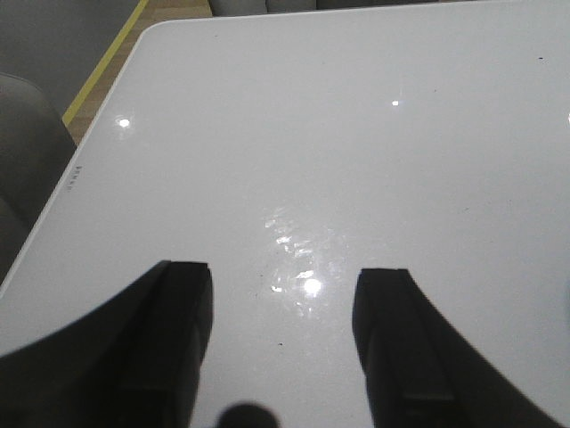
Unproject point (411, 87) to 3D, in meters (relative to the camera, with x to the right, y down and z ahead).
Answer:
(0.171, -0.144, 0.594)

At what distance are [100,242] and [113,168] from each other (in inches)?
4.50

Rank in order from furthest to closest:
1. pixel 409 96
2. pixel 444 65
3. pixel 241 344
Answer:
1. pixel 444 65
2. pixel 409 96
3. pixel 241 344

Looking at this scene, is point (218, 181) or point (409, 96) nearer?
point (218, 181)

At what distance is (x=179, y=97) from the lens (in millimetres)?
637

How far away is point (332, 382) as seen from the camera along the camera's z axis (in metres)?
0.349

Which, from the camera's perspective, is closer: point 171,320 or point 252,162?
point 171,320

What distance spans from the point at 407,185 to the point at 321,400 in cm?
24.2

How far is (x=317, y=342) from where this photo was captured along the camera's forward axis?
371mm

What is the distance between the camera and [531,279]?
390mm

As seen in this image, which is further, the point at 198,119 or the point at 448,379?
the point at 198,119

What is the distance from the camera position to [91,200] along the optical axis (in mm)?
515

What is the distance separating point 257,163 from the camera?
20.75 inches

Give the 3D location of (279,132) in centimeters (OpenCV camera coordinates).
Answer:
(-0.8, -8.0, 56.2)

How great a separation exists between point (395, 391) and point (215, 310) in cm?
34.4

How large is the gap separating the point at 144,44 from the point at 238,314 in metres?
0.547

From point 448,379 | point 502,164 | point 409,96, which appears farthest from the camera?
point 409,96

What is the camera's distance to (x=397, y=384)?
0.248 ft

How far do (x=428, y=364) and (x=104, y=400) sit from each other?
5.6 centimetres

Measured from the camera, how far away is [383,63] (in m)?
0.640

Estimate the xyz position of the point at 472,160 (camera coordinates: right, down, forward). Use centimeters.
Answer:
(20.9, -3.7, 49.2)

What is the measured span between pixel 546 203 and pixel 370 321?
423 mm

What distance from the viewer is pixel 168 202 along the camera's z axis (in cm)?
49.9
